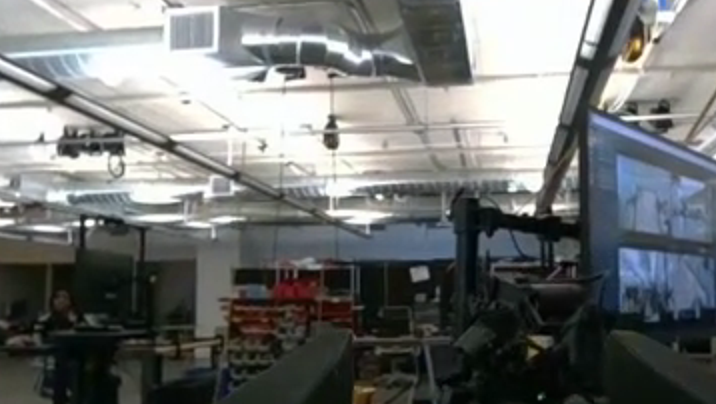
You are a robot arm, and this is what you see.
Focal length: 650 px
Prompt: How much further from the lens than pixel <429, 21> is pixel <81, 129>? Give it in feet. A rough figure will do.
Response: 6 ft

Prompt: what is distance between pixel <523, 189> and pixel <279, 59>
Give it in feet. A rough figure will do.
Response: 8 ft

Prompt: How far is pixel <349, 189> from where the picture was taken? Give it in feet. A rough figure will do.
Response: 16 ft

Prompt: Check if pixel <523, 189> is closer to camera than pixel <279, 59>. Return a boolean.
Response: false

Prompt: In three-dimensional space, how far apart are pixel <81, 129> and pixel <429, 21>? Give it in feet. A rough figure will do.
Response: 9 ft

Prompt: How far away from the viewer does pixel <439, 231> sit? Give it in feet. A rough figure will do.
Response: 16 ft

